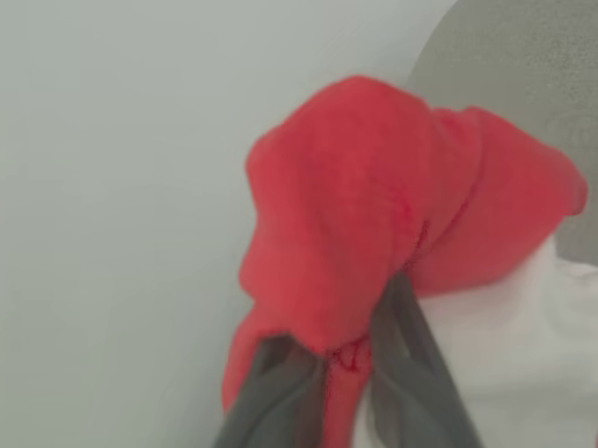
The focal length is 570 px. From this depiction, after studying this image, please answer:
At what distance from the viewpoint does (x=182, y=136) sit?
56.2cm

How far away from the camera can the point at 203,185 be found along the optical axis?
0.592 meters

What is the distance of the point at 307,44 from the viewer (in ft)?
2.206

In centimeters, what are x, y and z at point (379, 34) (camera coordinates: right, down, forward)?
(11.2, -26.3, 78.0)

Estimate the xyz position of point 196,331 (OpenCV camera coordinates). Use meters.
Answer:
(-0.108, 0.115, 0.619)

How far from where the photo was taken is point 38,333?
48.8cm

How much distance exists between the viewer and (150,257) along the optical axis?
0.557 meters

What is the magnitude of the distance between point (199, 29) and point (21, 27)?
0.165 metres

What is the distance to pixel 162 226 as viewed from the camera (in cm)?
56.3

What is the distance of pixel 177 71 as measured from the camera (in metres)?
0.546

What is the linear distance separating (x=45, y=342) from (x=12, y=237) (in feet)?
0.311

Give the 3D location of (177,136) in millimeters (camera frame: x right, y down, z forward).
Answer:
(-113, -84, 558)

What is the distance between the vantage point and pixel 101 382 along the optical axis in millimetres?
539

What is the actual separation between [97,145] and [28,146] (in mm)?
57

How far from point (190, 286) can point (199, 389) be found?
123mm

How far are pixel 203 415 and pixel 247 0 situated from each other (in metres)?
0.449

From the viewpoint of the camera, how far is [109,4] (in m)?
0.485

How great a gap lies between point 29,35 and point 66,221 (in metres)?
0.145
